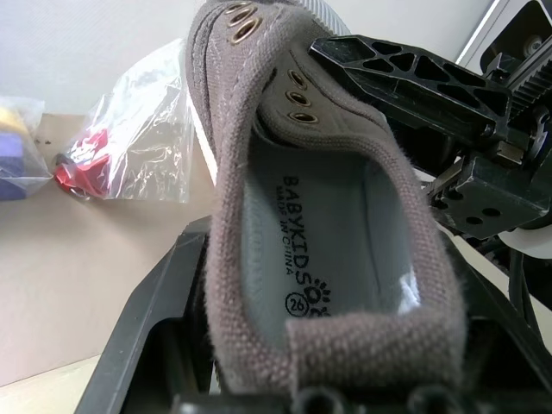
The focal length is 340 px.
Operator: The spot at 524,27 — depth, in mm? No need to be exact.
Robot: 140 mm
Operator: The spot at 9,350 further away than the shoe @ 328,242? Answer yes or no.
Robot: yes
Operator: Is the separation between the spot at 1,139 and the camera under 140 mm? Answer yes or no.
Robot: no
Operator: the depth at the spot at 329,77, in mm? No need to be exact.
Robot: 108 mm
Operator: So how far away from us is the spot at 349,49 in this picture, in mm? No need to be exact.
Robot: 120 mm
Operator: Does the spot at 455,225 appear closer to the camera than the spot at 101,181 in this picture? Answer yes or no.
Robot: yes
